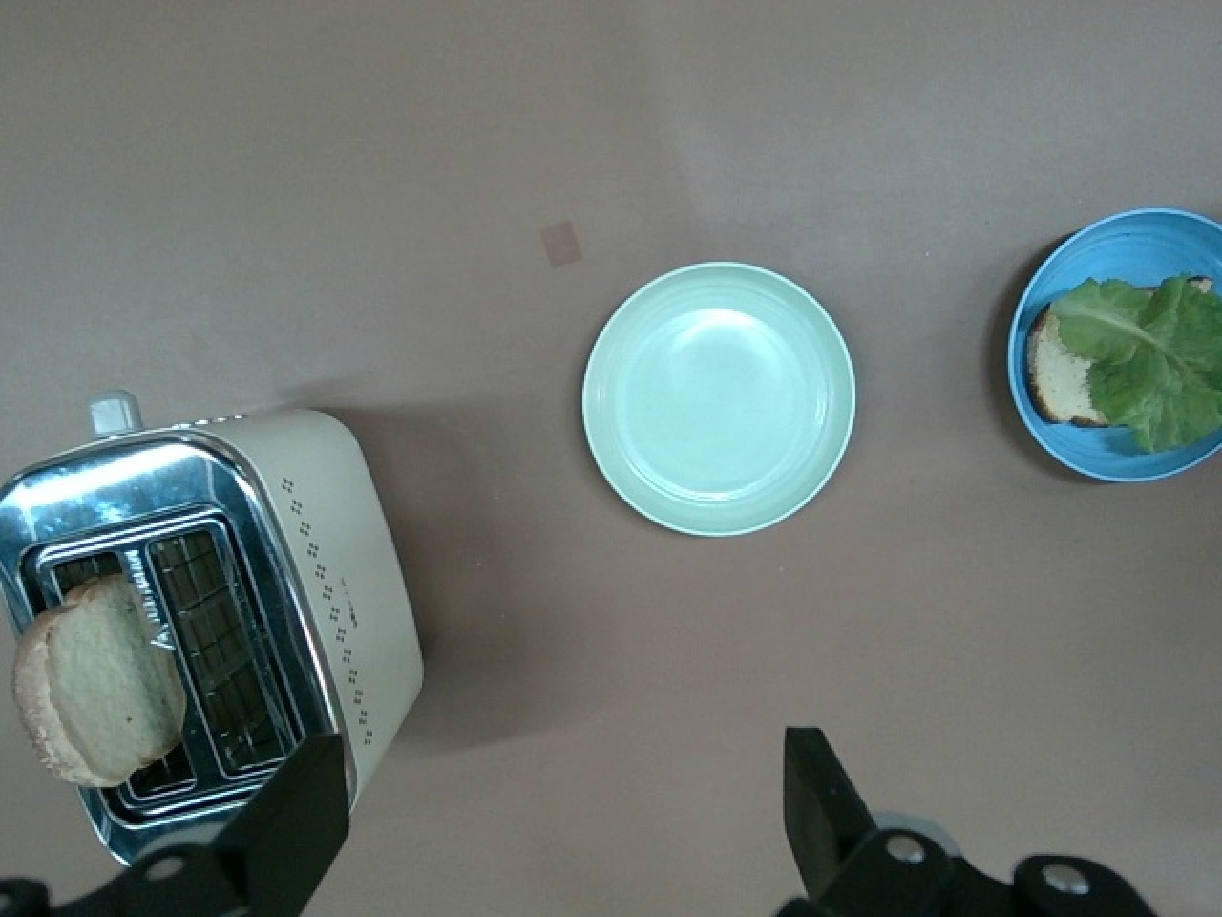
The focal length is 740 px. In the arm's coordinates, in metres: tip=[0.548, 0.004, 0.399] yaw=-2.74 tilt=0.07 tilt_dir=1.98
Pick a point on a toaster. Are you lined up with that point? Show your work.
Toaster: pixel (243, 524)
Going straight down, the gripper lands at: (603, 470)
Offset right in the picture ≈ -0.185 m
Offset up in the picture ≈ 0.000 m
Picture right, in the arm's axes = (cos(yaw), sin(yaw)) = (cos(-2.74), sin(-2.74)) = (-0.920, -0.391)
Picture up, in the arm's axes = (-sin(yaw), cos(yaw)) = (0.391, -0.920)
Move = offset right · picture right + offset up · picture up = -0.185 · (-0.920, -0.391) + 0.000 · (0.391, -0.920) = (0.170, 0.072) m
Goal = tip + move = (0.548, 0.004) + (0.170, 0.072) = (0.718, 0.076) m
Distance to move = √(0.170² + 0.072²) = 0.185 m
Lined up (within 0.02 m)? 0.185 ≥ 0.02, so no
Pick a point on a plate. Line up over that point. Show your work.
Plate: pixel (718, 396)
Going straight down, the gripper lands at: (603, 470)
Offset right in the picture ≈ 0.088 m
Offset up in the picture ≈ 0.051 m
Picture right, in the arm's axes = (cos(yaw), sin(yaw)) = (cos(-2.74), sin(-2.74)) = (-0.920, -0.391)
Picture up, in the arm's axes = (-sin(yaw), cos(yaw)) = (0.391, -0.920)
Move = offset right · picture right + offset up · picture up = 0.088 · (-0.920, -0.391) + 0.051 · (0.391, -0.920) = (-0.061, -0.081) m
Goal = tip + move = (0.548, 0.004) + (-0.061, -0.081) = (0.487, -0.077) m
Distance to move = √((-0.061)² + (-0.081)²) = 0.101 m
Lined up before moving (within 0.02 m)? 0.101 ≥ 0.02, so no
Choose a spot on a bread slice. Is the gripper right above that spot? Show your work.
Bread slice: pixel (100, 696)
Going straight down, the gripper lands at: (603, 470)
Offset right in the picture ≈ -0.254 m
Offset up in the picture ≈ -0.082 m
Picture right, in the arm's axes = (cos(yaw), sin(yaw)) = (cos(-2.74), sin(-2.74)) = (-0.920, -0.391)
Picture up, in the arm's axes = (-sin(yaw), cos(yaw)) = (0.391, -0.920)
Move = offset right · picture right + offset up · picture up = -0.254 · (-0.920, -0.391) + (-0.082) · (0.391, -0.920) = (0.202, 0.175) m
Goal = tip + move = (0.548, 0.004) + (0.202, 0.175) = (0.750, 0.179) m
Distance to move = √(0.202² + 0.175²) = 0.267 m
Lined up (within 0.02 m)? 0.267 ≥ 0.02, so no
